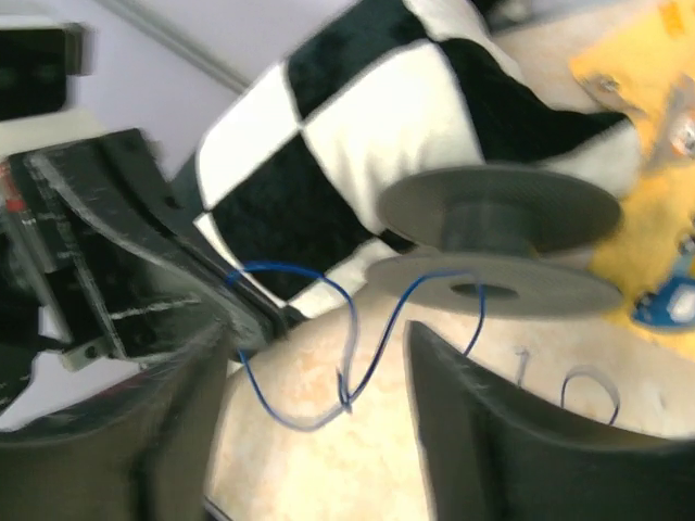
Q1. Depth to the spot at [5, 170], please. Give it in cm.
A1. It's roughly 18.4 cm from the lens.

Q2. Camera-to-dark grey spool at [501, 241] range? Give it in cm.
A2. Around 37.1 cm.

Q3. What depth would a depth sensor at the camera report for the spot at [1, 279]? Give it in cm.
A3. Somewhere near 25.2 cm.

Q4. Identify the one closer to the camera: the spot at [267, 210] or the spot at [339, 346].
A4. The spot at [267, 210] sits closer.

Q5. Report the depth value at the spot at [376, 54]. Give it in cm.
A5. It's roughly 45.4 cm from the lens.

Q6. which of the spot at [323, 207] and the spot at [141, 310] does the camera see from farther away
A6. The spot at [323, 207], it's more distant.

